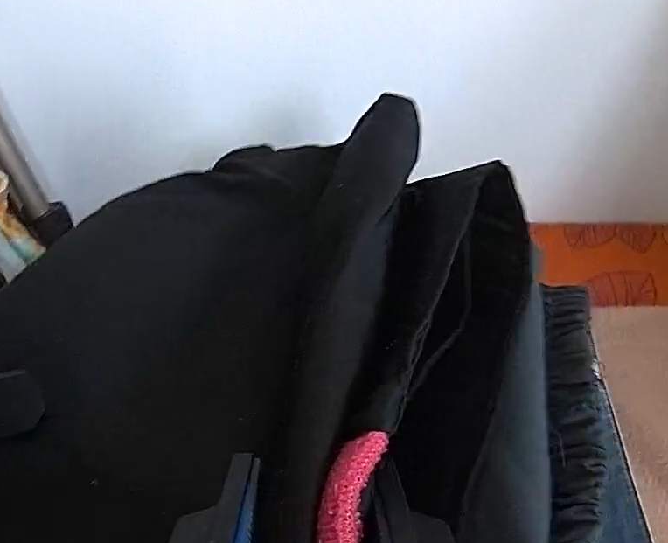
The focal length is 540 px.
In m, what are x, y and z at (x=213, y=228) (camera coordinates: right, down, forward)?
(-0.045, -0.017, 0.201)

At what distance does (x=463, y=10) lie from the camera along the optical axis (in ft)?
0.862

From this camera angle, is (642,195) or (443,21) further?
(642,195)

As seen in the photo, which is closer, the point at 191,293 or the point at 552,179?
the point at 191,293

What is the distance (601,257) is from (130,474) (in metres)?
0.297

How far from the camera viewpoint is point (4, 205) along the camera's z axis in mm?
288

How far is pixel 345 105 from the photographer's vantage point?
0.308 m

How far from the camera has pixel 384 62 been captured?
0.948 ft

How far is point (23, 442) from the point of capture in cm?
13.8

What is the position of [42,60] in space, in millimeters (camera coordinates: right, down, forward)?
(-183, -142, 294)

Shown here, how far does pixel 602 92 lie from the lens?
0.279m

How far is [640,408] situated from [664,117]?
0.180 metres

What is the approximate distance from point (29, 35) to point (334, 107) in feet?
0.658

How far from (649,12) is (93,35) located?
1.054 feet

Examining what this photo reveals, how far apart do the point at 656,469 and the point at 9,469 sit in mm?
253

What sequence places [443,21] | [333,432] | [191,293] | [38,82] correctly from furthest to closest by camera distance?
[38,82], [443,21], [191,293], [333,432]

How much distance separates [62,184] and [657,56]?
398 millimetres

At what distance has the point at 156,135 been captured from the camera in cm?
33.0

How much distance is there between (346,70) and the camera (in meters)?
0.294

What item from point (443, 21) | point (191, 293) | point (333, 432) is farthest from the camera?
point (443, 21)

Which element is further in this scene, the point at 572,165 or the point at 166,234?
the point at 572,165

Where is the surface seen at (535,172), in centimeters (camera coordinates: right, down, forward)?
(12.7, -6.4, 32.2)

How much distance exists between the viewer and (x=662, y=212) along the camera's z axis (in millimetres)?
324
